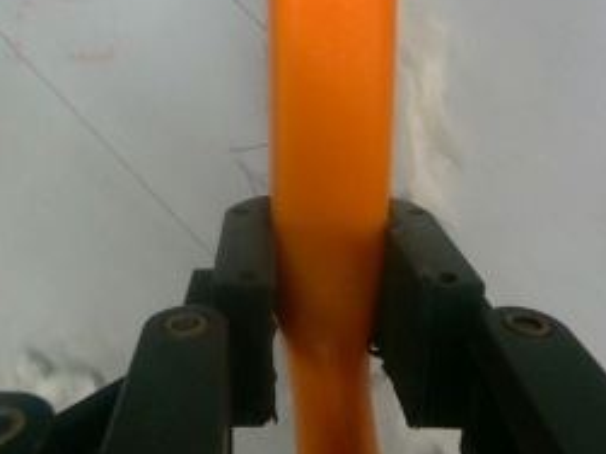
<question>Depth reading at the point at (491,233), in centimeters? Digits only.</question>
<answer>15.3</answer>
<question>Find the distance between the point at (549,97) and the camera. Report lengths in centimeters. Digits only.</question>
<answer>14.9</answer>
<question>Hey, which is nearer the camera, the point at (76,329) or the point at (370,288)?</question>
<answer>point at (370,288)</answer>
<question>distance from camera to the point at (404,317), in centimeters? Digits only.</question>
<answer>8.5</answer>
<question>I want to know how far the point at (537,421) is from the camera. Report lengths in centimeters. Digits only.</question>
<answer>5.7</answer>
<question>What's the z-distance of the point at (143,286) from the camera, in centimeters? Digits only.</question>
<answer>17.8</answer>
